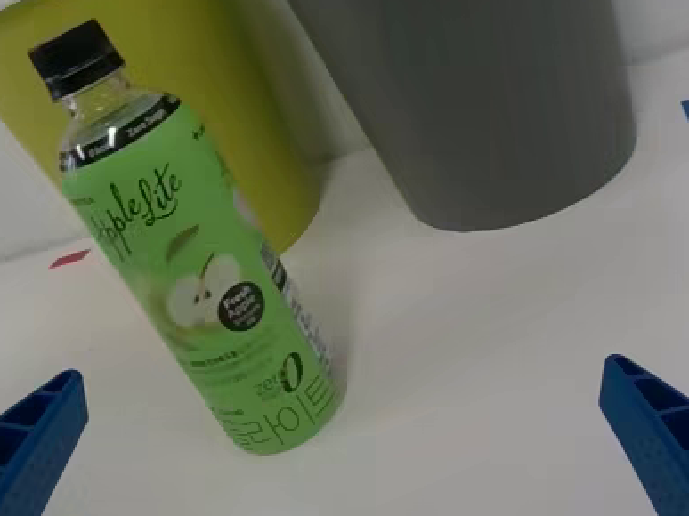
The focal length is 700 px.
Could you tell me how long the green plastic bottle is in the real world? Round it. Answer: 21 cm
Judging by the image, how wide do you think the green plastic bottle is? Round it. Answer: 6 cm
